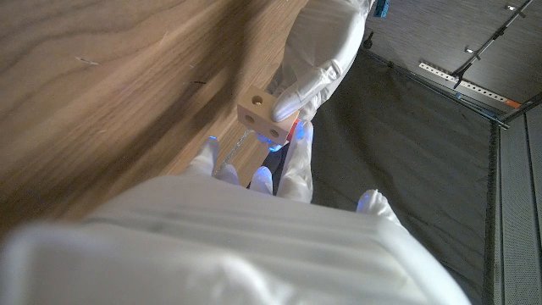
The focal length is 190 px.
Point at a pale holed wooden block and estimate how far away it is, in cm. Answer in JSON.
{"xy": [257, 102], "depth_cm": 17.9}
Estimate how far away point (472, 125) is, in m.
0.84
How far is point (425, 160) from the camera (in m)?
0.75
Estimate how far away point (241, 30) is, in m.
0.26
